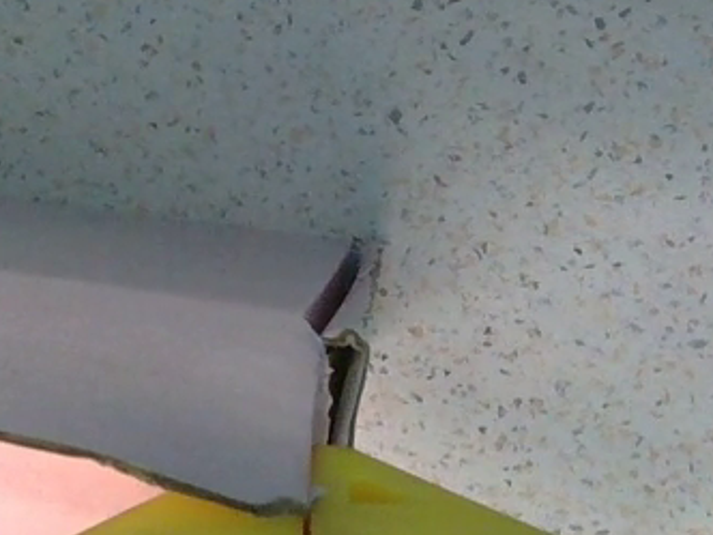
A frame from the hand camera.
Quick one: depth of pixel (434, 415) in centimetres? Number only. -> 23.3
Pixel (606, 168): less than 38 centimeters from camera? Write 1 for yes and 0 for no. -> 1
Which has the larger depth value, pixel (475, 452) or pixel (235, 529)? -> pixel (475, 452)
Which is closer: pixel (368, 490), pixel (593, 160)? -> pixel (368, 490)
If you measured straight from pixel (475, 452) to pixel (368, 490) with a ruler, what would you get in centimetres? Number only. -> 15.6
